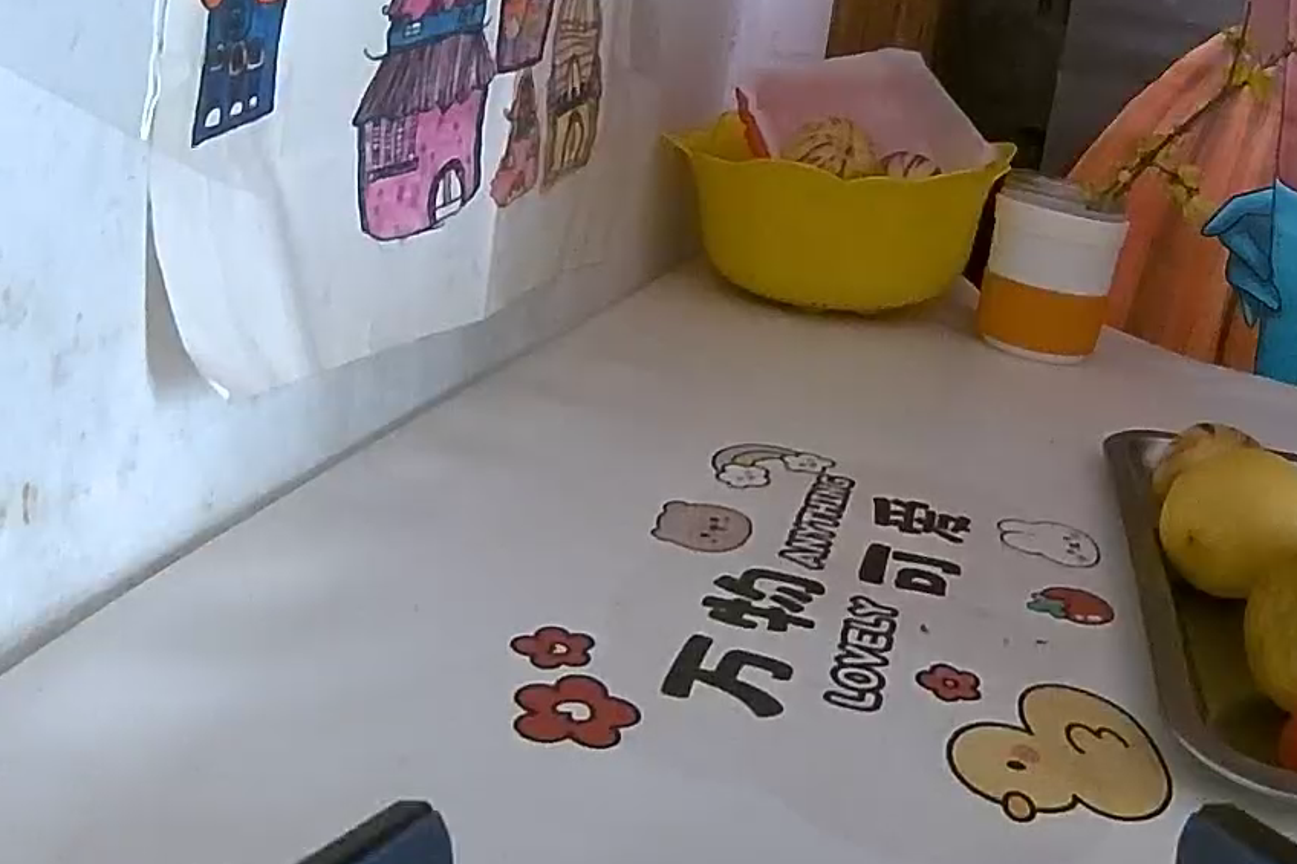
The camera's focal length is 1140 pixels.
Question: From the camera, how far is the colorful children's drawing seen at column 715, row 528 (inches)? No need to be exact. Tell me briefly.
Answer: 15 inches, roughly.

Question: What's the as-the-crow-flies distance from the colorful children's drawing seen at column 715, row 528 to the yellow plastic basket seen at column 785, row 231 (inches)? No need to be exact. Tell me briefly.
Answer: approx 12 inches

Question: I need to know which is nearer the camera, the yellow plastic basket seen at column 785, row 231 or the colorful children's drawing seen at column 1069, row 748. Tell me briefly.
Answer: That would be the colorful children's drawing.

